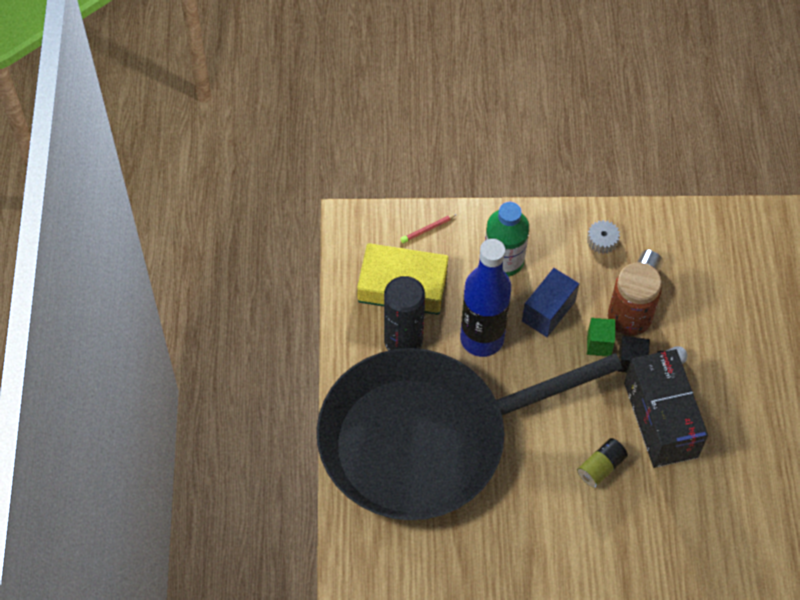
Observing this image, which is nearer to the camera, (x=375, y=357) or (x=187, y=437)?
(x=375, y=357)

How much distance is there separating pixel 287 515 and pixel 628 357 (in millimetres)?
835

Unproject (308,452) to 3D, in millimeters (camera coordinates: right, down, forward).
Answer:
(-159, 265, 2738)

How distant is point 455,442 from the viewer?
2.046m

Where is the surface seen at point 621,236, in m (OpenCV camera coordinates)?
(0.310, -0.089, 2.206)

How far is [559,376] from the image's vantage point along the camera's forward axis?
2033 mm

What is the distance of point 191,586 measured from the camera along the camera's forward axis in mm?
2619

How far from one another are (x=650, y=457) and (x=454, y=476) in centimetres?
25.5

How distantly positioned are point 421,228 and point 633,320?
32.7cm

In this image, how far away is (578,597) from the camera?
1.951m

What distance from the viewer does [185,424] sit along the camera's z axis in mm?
2762

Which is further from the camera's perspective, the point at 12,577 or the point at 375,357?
the point at 375,357

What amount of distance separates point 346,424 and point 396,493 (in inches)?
4.58

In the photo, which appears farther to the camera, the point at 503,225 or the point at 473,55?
the point at 473,55

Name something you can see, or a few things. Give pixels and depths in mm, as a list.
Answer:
- bottle [510,234]: 2089 mm
- box [665,408]: 1996 mm

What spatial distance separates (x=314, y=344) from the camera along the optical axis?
2841 mm

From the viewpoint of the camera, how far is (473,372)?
2.050m

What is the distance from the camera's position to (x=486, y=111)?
3.095 metres
